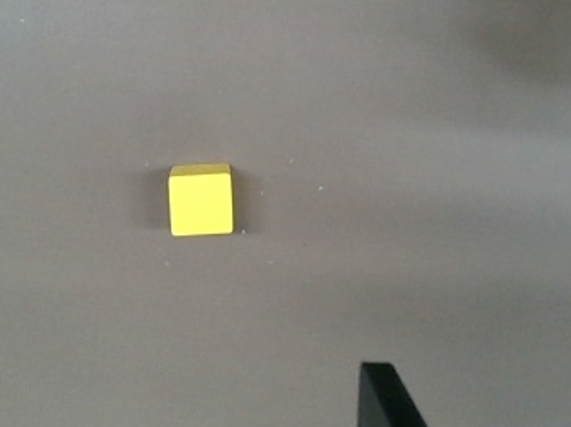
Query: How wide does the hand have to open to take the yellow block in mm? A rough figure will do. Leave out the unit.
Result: 49
